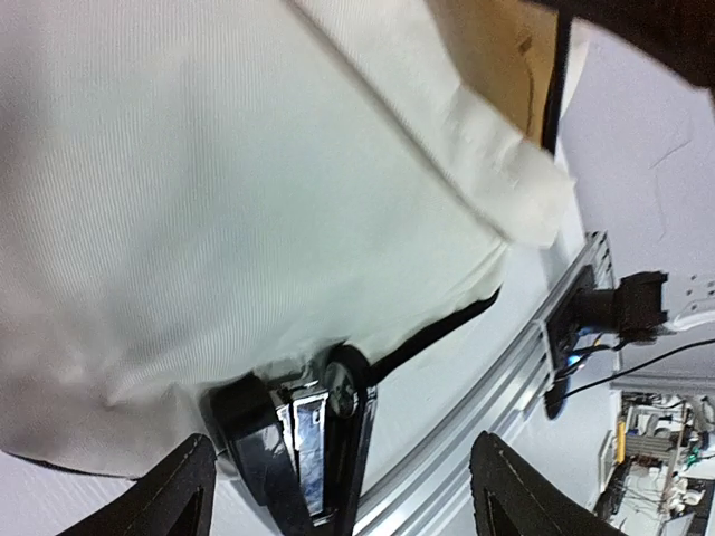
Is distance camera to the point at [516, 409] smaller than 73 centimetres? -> yes
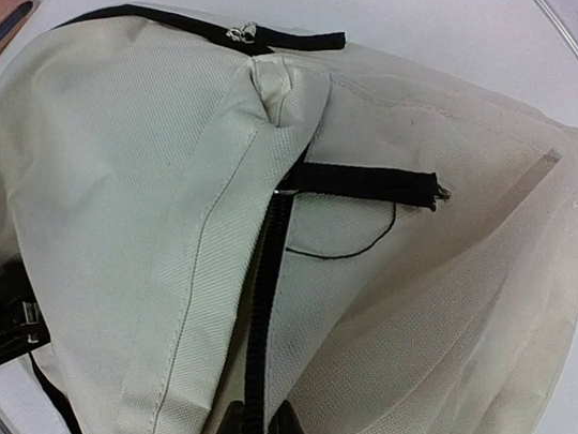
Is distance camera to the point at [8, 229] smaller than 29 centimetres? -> yes
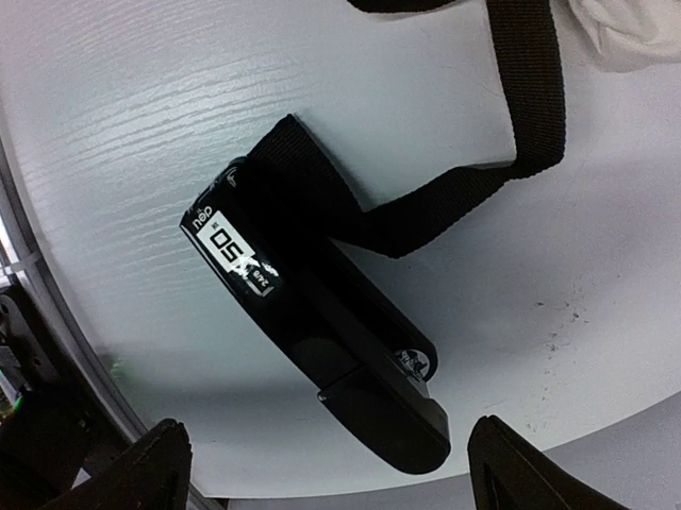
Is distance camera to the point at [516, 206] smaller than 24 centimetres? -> yes
